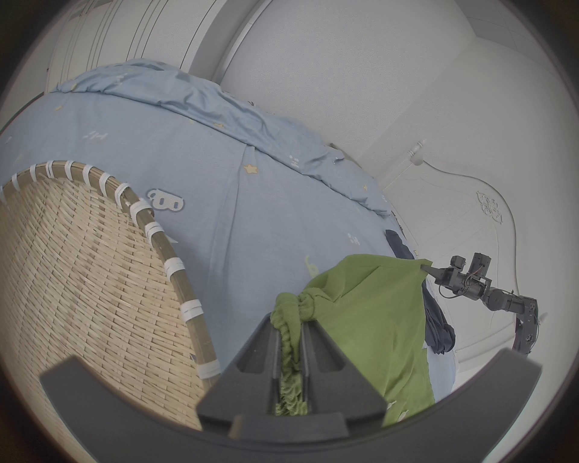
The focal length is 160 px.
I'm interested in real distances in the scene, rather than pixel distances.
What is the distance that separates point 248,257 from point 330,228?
0.223 metres

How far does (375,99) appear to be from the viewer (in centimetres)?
105.7

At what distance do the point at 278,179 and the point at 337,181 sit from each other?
275 mm

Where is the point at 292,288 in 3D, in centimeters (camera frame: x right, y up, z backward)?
(0.3, -7.4, -20.1)

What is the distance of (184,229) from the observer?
0.161 meters

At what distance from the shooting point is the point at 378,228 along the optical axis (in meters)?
0.606

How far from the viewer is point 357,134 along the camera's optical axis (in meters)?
1.339

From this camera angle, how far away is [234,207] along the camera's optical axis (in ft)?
0.736

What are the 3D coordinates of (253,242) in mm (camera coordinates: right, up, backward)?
(-49, -14, -209)

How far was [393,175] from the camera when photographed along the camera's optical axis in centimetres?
108.0

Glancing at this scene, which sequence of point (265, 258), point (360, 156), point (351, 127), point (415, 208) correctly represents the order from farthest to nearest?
point (360, 156) → point (351, 127) → point (415, 208) → point (265, 258)

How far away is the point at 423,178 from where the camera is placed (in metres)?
0.858

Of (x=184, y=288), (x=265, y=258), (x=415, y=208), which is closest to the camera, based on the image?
(x=184, y=288)

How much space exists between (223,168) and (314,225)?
210 millimetres

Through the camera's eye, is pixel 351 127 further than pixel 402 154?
Yes

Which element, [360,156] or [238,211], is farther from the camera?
[360,156]

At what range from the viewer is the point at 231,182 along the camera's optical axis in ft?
0.829

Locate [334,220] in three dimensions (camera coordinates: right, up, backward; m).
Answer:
(0.115, 0.029, -0.391)

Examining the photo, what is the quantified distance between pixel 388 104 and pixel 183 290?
1.911 metres

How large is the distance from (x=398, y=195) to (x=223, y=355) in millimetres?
1322

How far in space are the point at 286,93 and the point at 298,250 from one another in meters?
1.385

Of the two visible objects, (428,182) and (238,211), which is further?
(428,182)

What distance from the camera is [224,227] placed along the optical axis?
0.638ft
